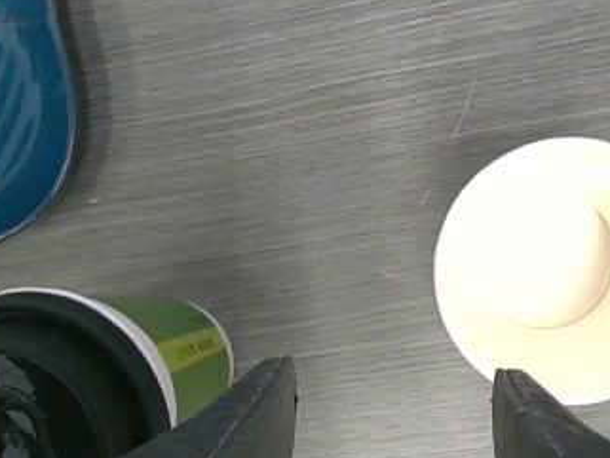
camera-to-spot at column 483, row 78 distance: 0.328 m.
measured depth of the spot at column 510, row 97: 0.326 m.
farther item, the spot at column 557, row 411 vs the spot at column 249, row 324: The spot at column 249, row 324.
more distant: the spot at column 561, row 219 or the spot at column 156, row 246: The spot at column 156, row 246.
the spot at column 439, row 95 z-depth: 0.333 m.
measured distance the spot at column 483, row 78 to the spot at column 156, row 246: 0.169 m.
